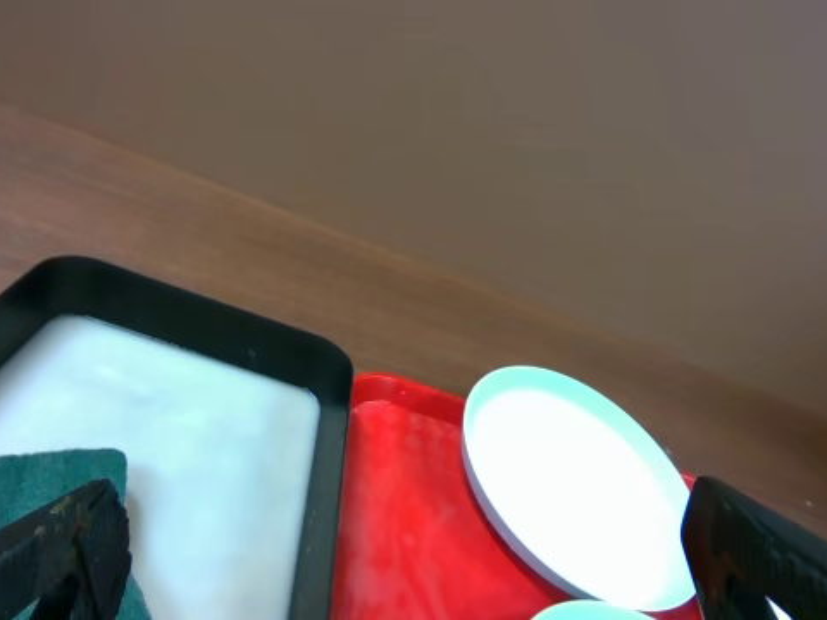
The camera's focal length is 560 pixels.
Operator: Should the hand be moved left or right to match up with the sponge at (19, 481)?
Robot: left
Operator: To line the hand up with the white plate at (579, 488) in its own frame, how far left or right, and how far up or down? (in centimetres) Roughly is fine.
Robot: right 12 centimetres / down 22 centimetres
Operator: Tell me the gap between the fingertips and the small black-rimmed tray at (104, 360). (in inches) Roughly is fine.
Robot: 11 inches
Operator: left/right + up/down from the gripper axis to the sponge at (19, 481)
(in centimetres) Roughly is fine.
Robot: left 15 centimetres / down 8 centimetres
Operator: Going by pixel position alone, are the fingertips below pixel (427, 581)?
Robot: no
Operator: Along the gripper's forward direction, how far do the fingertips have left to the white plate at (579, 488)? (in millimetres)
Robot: 233 millimetres
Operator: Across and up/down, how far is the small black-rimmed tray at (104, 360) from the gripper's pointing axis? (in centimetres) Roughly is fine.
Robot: left 17 centimetres / down 9 centimetres
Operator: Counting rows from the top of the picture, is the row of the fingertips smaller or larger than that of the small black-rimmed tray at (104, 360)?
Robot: larger
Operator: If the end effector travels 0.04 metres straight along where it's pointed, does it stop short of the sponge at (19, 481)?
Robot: yes
